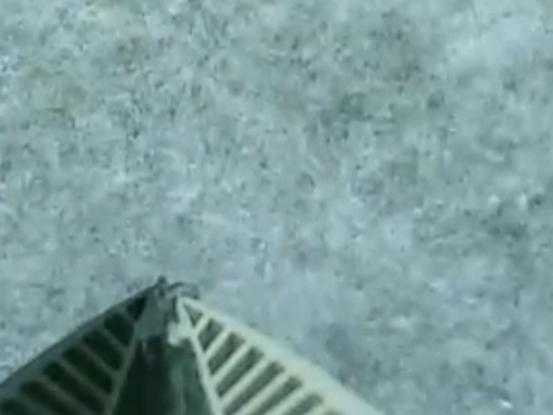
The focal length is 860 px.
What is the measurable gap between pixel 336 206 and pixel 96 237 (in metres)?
0.04

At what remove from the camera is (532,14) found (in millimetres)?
140

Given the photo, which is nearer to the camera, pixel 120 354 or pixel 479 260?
pixel 120 354

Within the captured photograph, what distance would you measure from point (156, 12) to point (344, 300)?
5.5 cm

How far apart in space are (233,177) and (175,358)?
1.29 inches

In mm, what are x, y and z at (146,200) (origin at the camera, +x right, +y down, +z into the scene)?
(-21, -1, 137)

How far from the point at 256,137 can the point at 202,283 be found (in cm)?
2.5

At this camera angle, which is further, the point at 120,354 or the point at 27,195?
the point at 27,195

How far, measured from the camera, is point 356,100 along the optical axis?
139mm

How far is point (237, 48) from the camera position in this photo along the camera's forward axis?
0.456ft

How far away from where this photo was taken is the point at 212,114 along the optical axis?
138 millimetres

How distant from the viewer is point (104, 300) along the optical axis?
136mm

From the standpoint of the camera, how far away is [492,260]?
13.8cm

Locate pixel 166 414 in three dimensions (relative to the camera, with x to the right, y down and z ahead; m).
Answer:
(-0.015, 0.029, 0.120)

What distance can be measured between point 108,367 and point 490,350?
0.06 metres

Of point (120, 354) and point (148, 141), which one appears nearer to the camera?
point (120, 354)

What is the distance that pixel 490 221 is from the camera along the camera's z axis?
0.14 meters

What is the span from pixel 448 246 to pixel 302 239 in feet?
0.07

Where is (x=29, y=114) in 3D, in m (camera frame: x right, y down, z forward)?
(-0.040, -0.015, 0.138)

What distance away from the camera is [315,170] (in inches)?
5.43

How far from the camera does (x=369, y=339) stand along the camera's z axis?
13.7cm
